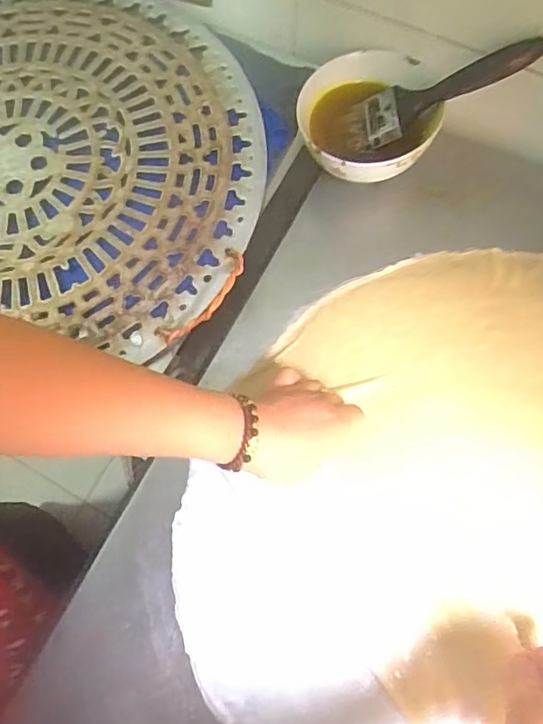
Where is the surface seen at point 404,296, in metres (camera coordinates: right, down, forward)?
(0.128, -0.064, 0.557)

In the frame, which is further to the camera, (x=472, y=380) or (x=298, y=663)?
(x=472, y=380)

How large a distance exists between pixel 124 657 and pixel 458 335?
0.406 m

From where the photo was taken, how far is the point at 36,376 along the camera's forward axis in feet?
0.986

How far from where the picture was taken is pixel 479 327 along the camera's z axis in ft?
1.767

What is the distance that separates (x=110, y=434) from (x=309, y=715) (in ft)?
0.935

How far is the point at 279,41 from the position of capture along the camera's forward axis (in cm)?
64.3

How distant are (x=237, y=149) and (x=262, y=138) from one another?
0.029 meters

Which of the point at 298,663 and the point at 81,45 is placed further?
the point at 81,45

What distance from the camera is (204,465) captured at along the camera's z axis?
1.670ft

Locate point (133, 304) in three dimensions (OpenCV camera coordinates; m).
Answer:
(-0.130, -0.054, 0.528)

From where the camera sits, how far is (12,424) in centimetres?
30.6

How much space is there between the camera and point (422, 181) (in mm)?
592

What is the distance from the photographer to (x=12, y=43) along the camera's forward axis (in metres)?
0.617

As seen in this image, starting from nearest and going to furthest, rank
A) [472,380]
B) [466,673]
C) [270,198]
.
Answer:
1. [466,673]
2. [472,380]
3. [270,198]

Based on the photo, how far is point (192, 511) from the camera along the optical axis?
500 mm

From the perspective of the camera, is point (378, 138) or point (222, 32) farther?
point (222, 32)

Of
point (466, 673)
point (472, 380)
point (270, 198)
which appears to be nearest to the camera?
point (466, 673)

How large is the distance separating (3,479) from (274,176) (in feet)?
3.332

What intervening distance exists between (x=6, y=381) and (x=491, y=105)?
504mm

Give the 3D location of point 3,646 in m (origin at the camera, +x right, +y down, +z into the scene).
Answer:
(-0.269, 0.285, 0.553)

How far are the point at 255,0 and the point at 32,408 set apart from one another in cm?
52.5

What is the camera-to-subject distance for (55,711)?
1.469ft
